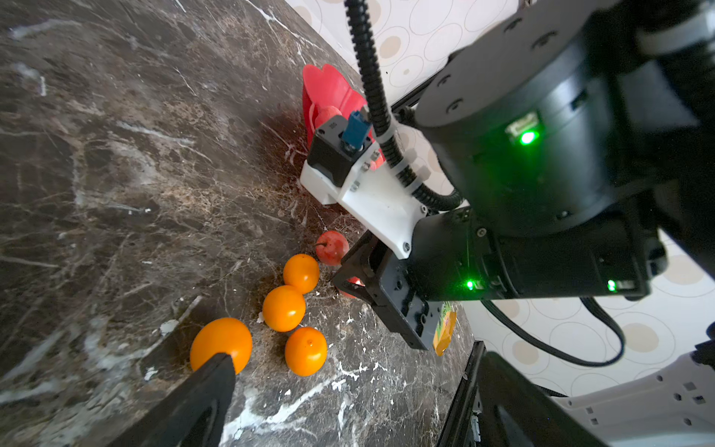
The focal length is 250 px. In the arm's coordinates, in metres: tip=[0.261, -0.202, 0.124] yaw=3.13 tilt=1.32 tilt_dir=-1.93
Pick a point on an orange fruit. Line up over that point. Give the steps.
Orange fruit: pixel (220, 344)
Going straight down, the gripper lands at: (201, 392)
Gap right in the image ~ -0.011 m (measured in the arm's xy plane; from this camera angle, the point appears right of the landing spot)
Gap up in the image ~ 0.018 m
Image right, in the arm's axes = (cos(yaw), sin(yaw)) = (cos(3.13), sin(3.13)) = (-1.000, 0.012)
Image up, in the arm's axes = (-sin(yaw), cos(yaw)) = (-0.012, -1.000)
Move = gap right * image right + gap up * image up = -0.011 * (-1.000, 0.012) + 0.018 * (-0.012, -1.000) = (0.011, -0.018) m
Target = tip + move = (0.261, -0.202) + (0.011, -0.018) = (0.272, -0.220) m
Distance to move = sqrt(0.011**2 + (-0.018)**2) = 0.021 m
Lined up before the move (within 0.02 m)? 0.021 >= 0.02, so no
